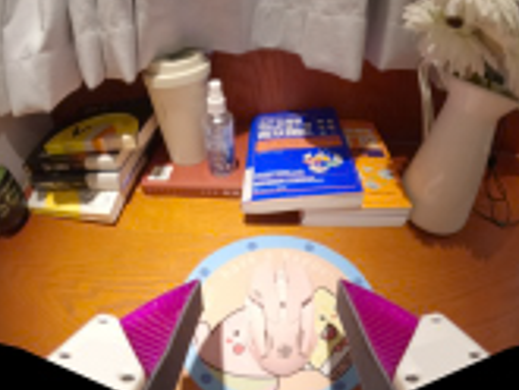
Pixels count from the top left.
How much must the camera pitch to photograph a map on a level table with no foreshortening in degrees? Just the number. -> 45
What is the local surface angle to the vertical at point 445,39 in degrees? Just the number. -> 17
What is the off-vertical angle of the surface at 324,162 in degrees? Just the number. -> 84
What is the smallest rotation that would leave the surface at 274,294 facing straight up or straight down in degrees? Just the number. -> 19
